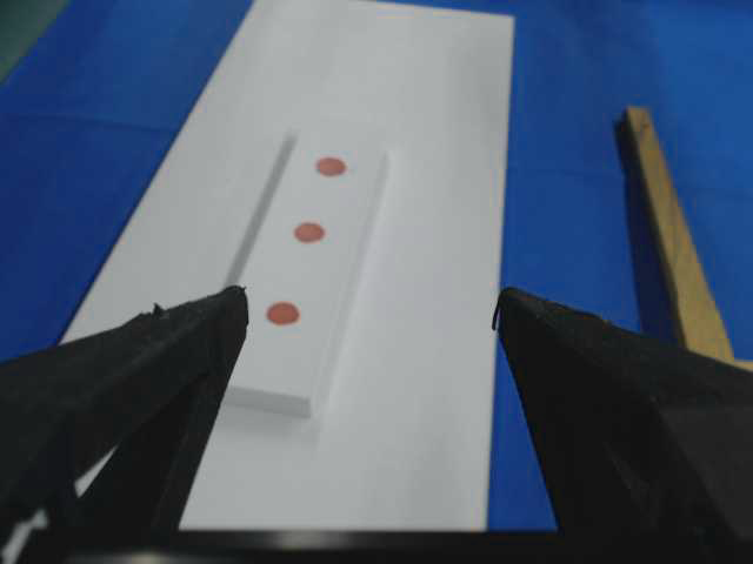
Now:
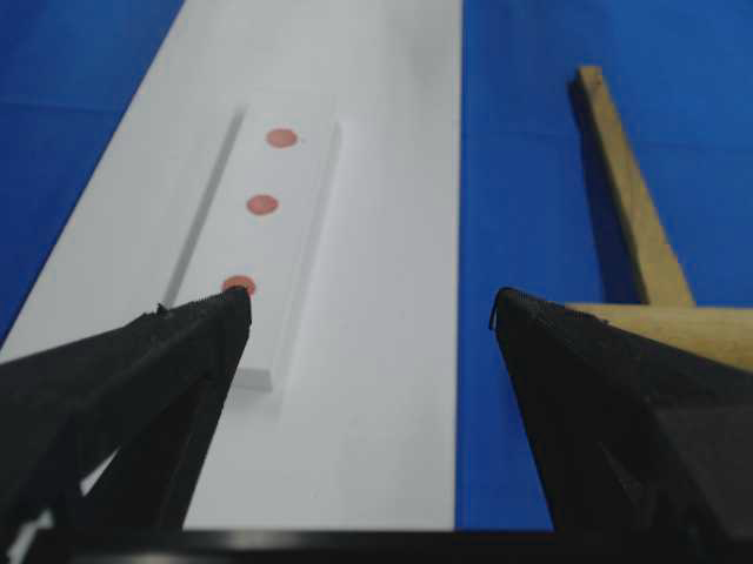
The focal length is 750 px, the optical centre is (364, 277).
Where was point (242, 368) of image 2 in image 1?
[280, 394]
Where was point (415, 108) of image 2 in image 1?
[463, 143]
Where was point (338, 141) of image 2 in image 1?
[385, 172]
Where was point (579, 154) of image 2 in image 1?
[623, 198]
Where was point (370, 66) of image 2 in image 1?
[419, 97]
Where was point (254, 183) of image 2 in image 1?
[302, 211]
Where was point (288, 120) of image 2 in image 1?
[338, 149]
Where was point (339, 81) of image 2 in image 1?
[389, 111]
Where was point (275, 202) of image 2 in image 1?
[322, 231]
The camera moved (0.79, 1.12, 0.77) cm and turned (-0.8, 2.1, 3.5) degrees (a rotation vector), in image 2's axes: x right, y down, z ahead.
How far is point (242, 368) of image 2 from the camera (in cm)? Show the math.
In image 1: (280, 394)
Lens distortion: small
Corrected for the turn = (280, 394) rotated by (0.8, -2.1, -3.5) degrees = (259, 390)
Disparity in y = 390 - 368 = 22 px
Pixels from centre = 390 - 277 = 113 px
Depth = (focal length × move down - pixels from centre × move ahead) / disparity = (750 × 1.12 - 113 × 0.77) / 22 = (840 - 87.01) / 22 = 752.99 / 22 = 34.2 cm
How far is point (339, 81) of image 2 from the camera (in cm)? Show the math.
In image 1: (389, 111)
Lens distortion: small
Corrected for the turn = (389, 111) rotated by (0.8, -2.1, -3.5) degrees = (351, 100)
Disparity in y = 100 - 81 = 19 px
Pixels from centre = 100 - 277 = -177 px
Depth = (focal length × move down - pixels from centre × move ahead) / disparity = (750 × 1.12 - (-177) × 0.77) / 19 = (840 - (-136.29)) / 19 = 976.29 / 19 = 51.4 cm
